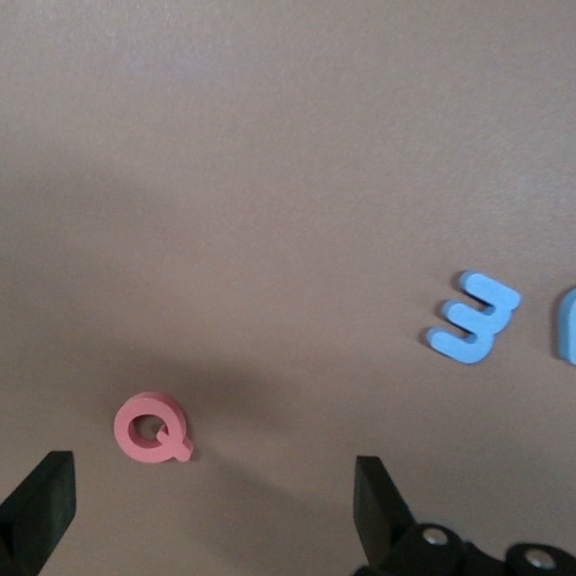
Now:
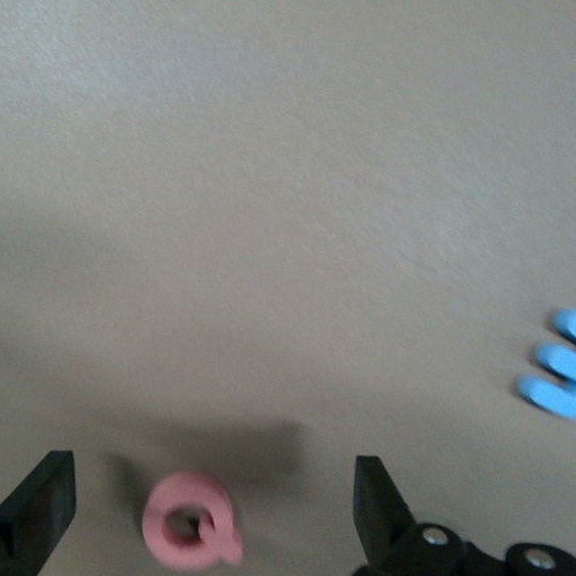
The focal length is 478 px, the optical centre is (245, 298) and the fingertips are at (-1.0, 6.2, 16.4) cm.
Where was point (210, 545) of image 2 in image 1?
[165, 446]
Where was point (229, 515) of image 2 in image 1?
[179, 425]
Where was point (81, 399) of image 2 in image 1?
[69, 329]
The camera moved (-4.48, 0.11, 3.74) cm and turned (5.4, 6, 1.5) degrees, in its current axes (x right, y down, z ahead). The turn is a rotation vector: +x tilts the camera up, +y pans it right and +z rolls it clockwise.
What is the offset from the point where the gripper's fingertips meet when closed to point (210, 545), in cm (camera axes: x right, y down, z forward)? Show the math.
Same point in image 1: (165, 446)
Lens distortion: small
Without the rotation = (165, 446) rotated by (-5.4, -6, -1.5) degrees = (113, 504)
Shift in x = 113 − 210 = -97 px
Pixels from centre = 113 − 245 = -132 px
Depth = (focal length × move right − pixels from centre × move ahead) ÷ shift = (478 × (-4.48) − (-132) × 3.74) ÷ (-97) = (-2141.44 − (-493.68)) ÷ (-97) = -1647.76 ÷ (-97) = 17.0 cm
Right of the camera = (x − centre x) × depth ÷ focal length = (210 − 245) × 17.0 ÷ 478 = -1.2 cm
Down from the camera = (y − centre y) × depth ÷ focal length = (545 − 298) × 17.0 ÷ 478 = 8.8 cm
From the fingertips = (right, down, depth) − fingertips = (-1.2, 8.8, 17.0) − (-1.0, 6.2, 16.4) = (-0.2, 2.6, 0.6) cm
Would closing now pinch that exact spot? no
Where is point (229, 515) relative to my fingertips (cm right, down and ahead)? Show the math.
Same point in image 1: (179, 425)
Lens distortion: small
Without the rotation = (179, 425) rotated by (-5.4, -6, -1.5) degrees = (128, 480)
Shift in x = 128 − 229 = -101 px
Pixels from centre = 128 − 245 = -117 px
Depth = (focal length × move right − pixels from centre × move ahead) ÷ shift = (478 × (-4.48) − (-117) × 3.74) ÷ (-101) = (-2141.44 − (-437.58)) ÷ (-101) = -1703.86 ÷ (-101) = 16.9 cm
Right of the camera = (x − centre x) × depth ÷ focal length = (229 − 245) × 16.9 ÷ 478 = -0.6 cm
Down from the camera = (y − centre y) × depth ÷ focal length = (515 − 298) × 16.9 ÷ 478 = 7.7 cm
From the fingertips = (right, down, depth) − fingertips = (-0.6, 7.7, 16.9) − (-1.0, 6.2, 16.4) = (0.4, 1.5, 0.5) cm
Would closing now pinch that exact spot? maybe
